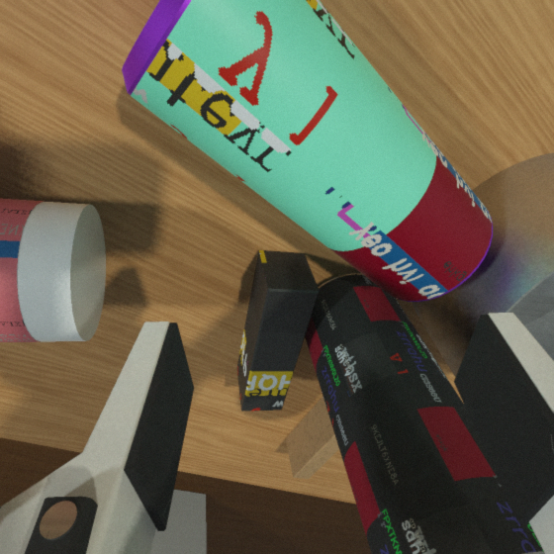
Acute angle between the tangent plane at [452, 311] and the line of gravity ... 2°
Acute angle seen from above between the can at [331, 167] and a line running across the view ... 43°
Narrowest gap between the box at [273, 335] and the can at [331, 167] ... 1.7cm
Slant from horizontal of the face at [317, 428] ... 90°
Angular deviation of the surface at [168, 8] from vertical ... 45°
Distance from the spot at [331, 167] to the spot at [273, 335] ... 9.1cm
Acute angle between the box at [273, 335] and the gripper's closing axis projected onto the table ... 78°
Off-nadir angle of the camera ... 38°
